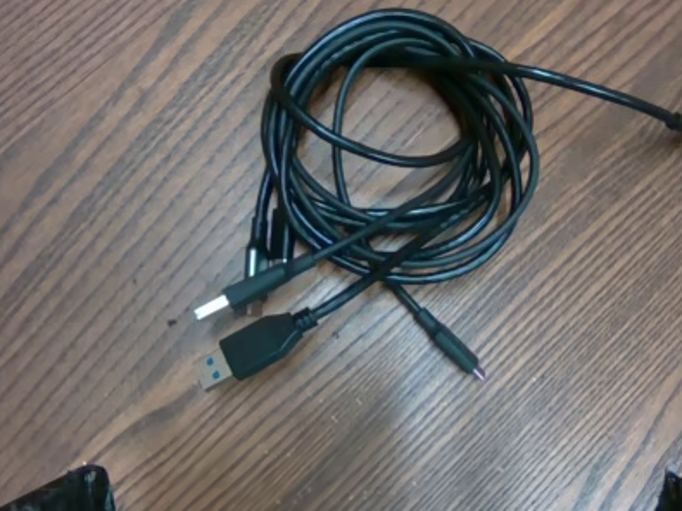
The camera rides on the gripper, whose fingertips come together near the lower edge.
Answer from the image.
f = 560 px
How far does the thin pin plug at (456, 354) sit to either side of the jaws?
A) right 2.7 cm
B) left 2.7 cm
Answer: A) right 2.7 cm
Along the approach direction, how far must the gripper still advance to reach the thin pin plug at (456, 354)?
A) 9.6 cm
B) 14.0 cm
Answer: B) 14.0 cm
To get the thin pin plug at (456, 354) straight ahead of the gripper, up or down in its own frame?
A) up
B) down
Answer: B) down
